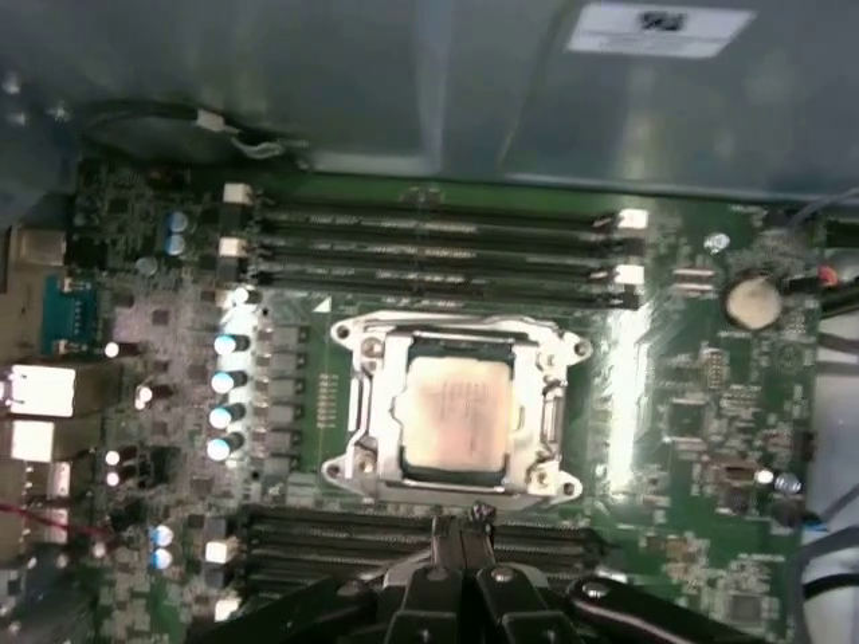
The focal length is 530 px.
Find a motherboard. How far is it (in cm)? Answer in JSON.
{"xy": [359, 358], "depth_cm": 21.1}
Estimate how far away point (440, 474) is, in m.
0.211
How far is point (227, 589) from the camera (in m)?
0.202
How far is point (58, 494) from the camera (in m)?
0.203
